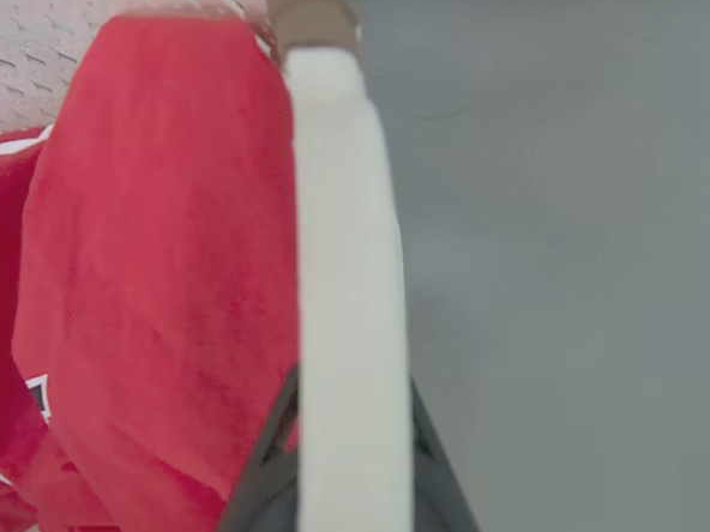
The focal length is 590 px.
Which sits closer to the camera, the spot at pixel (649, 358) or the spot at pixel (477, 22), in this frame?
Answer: The spot at pixel (649, 358)
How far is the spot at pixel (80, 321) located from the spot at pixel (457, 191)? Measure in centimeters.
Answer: 17.3 centimetres
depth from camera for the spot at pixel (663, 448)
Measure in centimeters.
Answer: 21.8 centimetres
